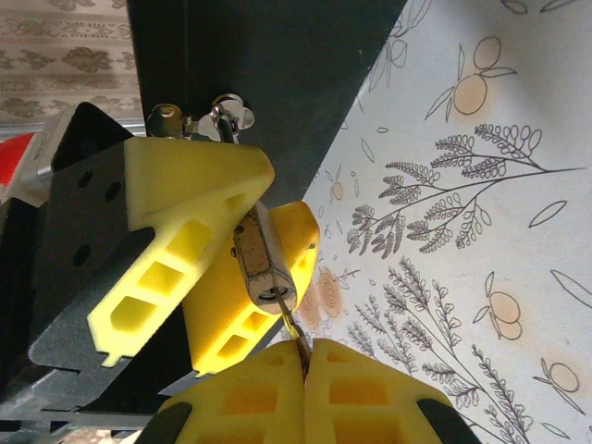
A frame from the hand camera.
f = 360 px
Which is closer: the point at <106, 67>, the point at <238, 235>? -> point at <238, 235>
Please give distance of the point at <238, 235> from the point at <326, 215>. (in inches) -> 4.0
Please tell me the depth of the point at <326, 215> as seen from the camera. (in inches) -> 7.8
